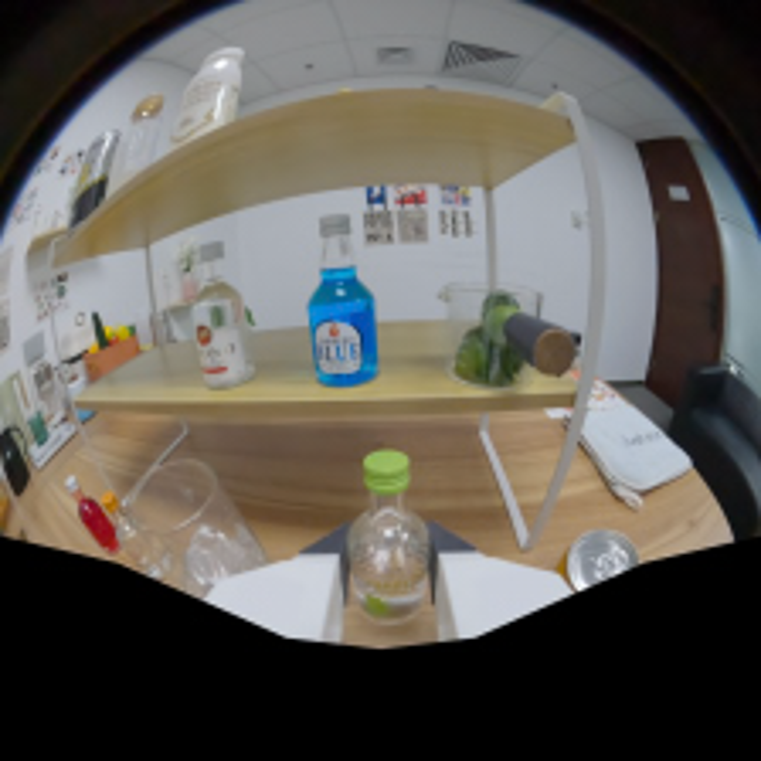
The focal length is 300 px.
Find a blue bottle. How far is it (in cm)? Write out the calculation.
Position in the image: (341, 314)
Opposite edges: (310, 300), (372, 300)
Apparent size = 372 - 310 = 62 px
Physical size: about 3.4 cm
Distance from the camera = focal length * physical size / apparent size = 300 * 3.4 / 62 = 16.5 cm
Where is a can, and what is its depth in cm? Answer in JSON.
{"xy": [592, 558], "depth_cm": 10.4}
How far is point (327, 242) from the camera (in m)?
0.152
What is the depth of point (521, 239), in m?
1.696
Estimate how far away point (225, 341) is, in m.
0.169
